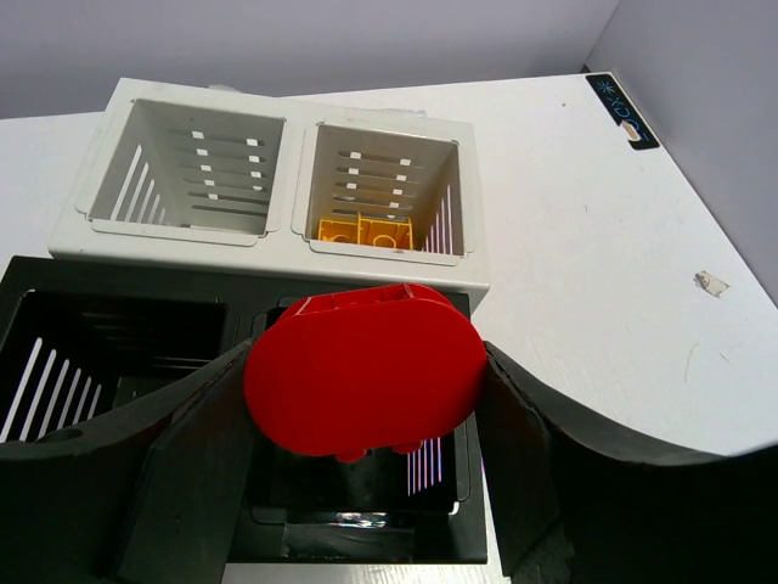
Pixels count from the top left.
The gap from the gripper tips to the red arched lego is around 3 cm.
